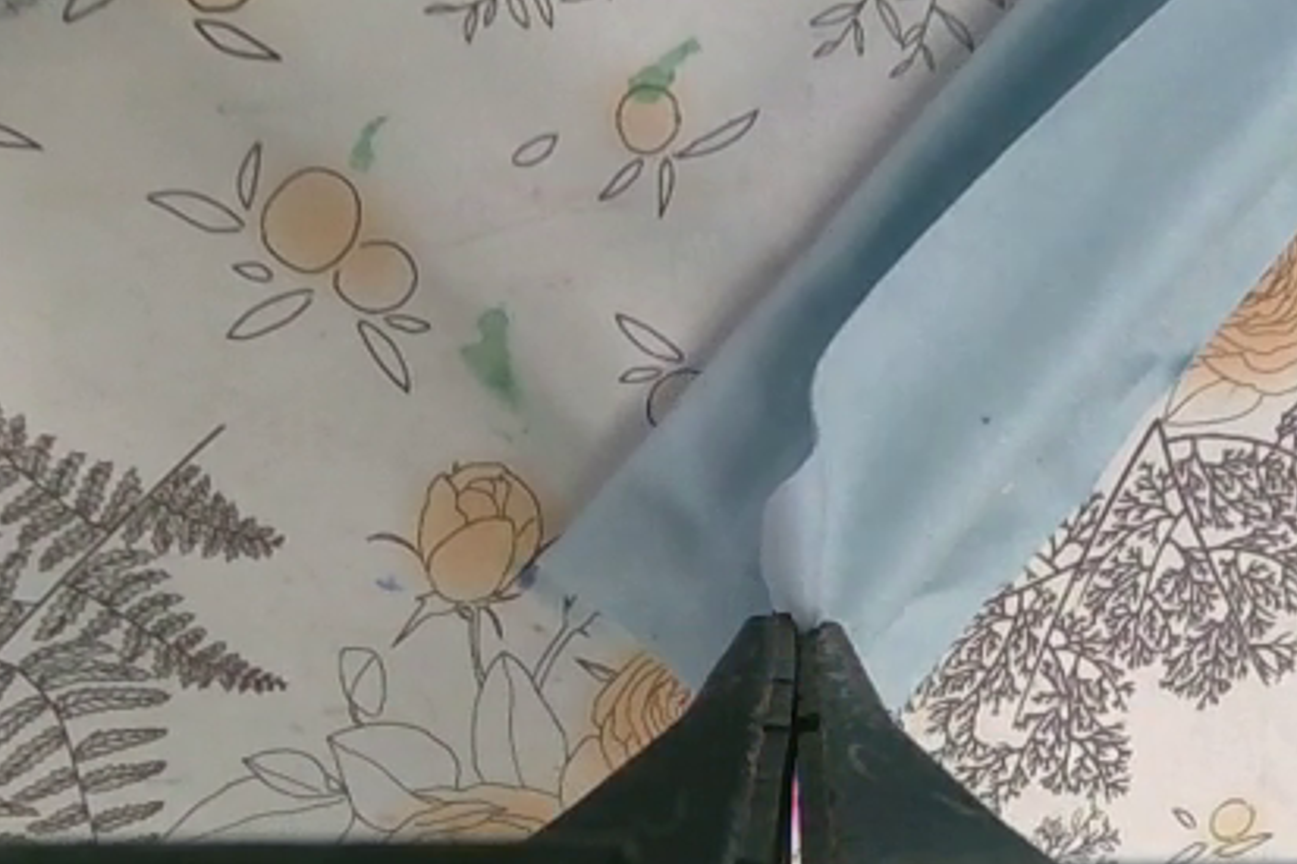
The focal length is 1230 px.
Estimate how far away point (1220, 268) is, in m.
0.169
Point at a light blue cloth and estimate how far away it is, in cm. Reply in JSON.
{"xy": [918, 403], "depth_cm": 15.7}
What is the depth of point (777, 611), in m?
0.158
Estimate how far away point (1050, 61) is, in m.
0.163
